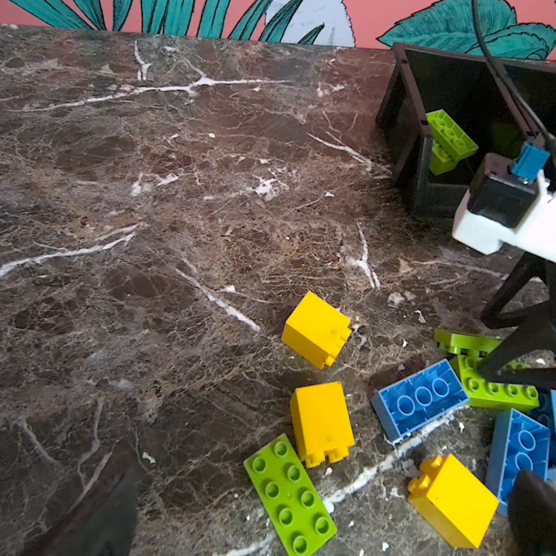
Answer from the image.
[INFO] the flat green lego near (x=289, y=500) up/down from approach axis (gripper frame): down: 14cm
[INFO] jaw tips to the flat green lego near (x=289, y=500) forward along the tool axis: 9cm
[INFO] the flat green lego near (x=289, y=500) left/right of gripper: left
